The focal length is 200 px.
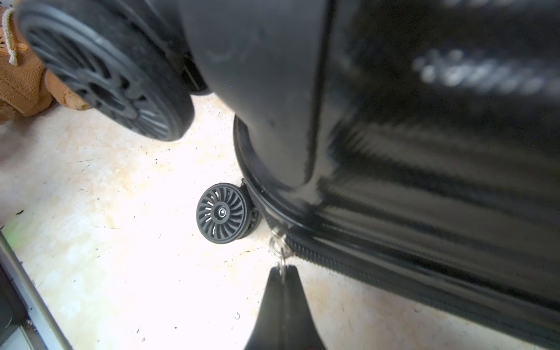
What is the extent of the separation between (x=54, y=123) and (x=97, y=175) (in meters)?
0.15

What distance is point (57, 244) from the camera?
0.747ft

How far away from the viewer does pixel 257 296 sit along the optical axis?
19.0 centimetres

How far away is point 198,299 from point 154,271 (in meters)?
0.06

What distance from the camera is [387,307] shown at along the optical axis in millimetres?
179

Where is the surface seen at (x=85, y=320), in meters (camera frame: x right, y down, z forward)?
(-0.191, 0.135, 0.193)

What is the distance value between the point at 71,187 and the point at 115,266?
13.3cm

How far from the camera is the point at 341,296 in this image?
18.5 cm

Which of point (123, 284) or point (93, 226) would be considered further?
point (93, 226)

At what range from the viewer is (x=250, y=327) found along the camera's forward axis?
7.08 inches

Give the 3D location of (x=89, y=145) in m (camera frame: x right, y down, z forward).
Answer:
(-0.282, -0.038, 0.291)

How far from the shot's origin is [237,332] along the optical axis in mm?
179

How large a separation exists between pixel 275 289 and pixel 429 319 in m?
0.18

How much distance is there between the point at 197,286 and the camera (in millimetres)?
198

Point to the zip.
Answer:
(349, 269)

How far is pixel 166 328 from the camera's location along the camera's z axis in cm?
18.5

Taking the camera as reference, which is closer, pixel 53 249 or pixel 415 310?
pixel 415 310

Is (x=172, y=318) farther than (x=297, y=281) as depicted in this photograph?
Yes
